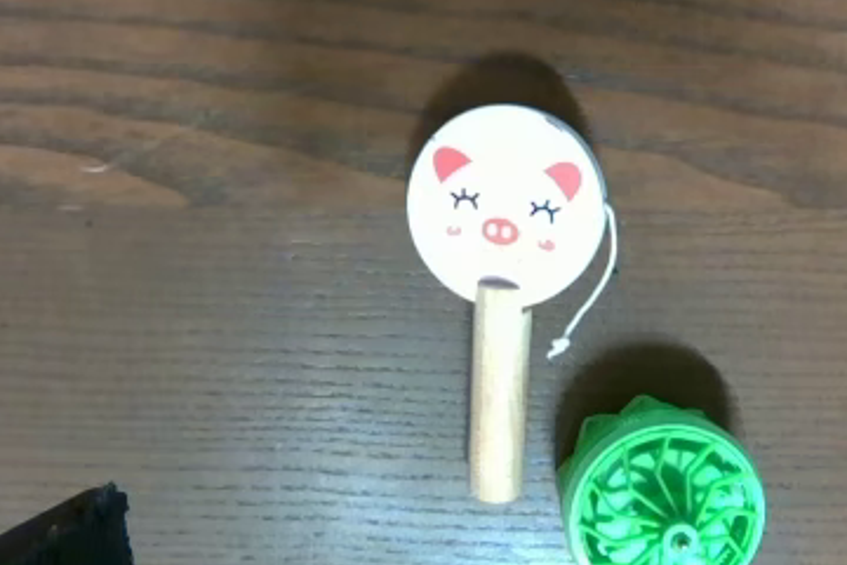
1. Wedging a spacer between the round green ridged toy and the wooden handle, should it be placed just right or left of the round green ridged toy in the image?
Left.
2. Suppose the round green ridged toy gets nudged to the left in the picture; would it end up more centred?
Yes.
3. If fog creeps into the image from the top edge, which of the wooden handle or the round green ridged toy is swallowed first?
The wooden handle.
